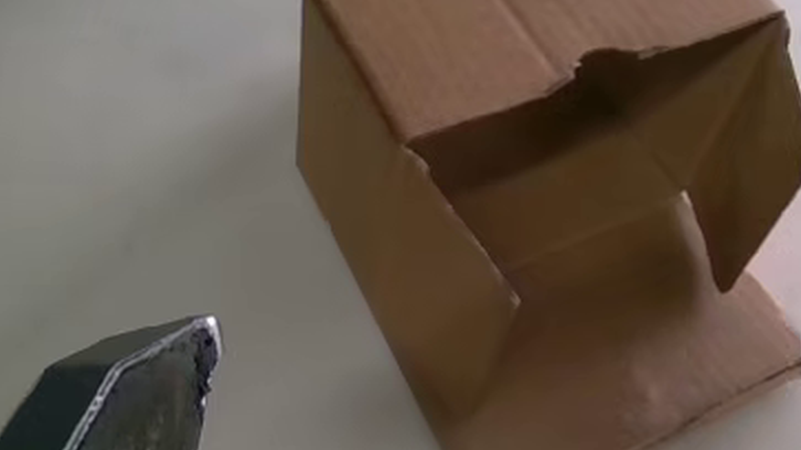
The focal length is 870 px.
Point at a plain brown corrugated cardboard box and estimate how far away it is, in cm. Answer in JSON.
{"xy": [552, 153], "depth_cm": 24.8}
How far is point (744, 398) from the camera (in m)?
0.22
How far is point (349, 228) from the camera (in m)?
0.22
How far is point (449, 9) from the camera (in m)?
0.19
